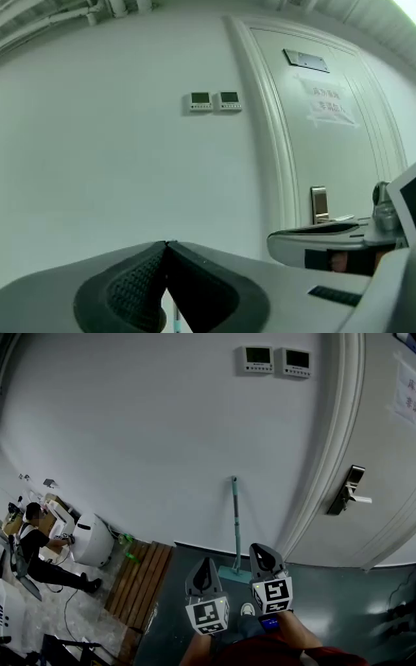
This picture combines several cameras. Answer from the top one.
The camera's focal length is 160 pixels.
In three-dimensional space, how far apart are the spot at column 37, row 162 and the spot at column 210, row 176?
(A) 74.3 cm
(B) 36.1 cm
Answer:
A
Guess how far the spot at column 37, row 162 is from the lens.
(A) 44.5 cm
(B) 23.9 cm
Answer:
A
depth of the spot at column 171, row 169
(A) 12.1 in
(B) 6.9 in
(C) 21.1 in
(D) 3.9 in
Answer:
C
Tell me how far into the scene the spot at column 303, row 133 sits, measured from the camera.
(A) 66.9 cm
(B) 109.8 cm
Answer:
A
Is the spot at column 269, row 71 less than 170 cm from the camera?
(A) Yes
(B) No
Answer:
A
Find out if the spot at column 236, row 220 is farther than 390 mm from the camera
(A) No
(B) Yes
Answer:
B
